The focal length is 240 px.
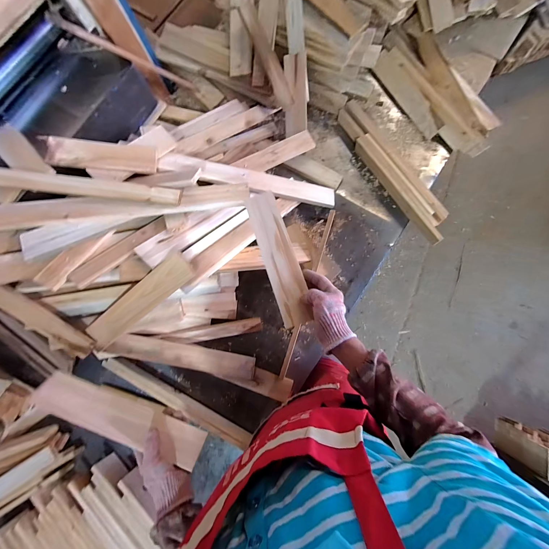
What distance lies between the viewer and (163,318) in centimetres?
66.7

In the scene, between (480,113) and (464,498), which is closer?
(464,498)

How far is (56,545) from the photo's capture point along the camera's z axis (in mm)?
619

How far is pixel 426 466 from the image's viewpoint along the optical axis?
0.222m

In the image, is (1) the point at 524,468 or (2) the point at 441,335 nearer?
(1) the point at 524,468

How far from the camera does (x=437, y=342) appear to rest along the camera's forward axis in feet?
4.120

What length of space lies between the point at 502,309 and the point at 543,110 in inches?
51.61

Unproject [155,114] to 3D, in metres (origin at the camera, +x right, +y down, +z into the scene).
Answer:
(-0.378, -0.510, 0.766)

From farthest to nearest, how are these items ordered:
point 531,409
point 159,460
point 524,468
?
point 531,409, point 524,468, point 159,460

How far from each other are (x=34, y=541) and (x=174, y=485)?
556mm

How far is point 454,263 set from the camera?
1.335m

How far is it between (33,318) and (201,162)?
0.613 metres

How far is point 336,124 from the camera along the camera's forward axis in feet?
2.756

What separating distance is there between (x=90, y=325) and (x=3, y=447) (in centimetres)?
49.3

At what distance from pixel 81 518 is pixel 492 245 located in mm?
1968

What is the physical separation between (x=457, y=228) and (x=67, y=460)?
6.228ft

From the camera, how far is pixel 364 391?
384 mm

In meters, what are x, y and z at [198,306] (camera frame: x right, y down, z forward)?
(-0.231, 0.097, 0.732)

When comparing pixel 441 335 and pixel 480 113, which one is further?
pixel 441 335

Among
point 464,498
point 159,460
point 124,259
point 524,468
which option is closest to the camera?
point 464,498

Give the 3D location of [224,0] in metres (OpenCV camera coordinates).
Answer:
(-0.169, -0.924, 0.811)

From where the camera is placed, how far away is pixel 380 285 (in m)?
1.352

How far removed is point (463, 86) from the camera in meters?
0.761
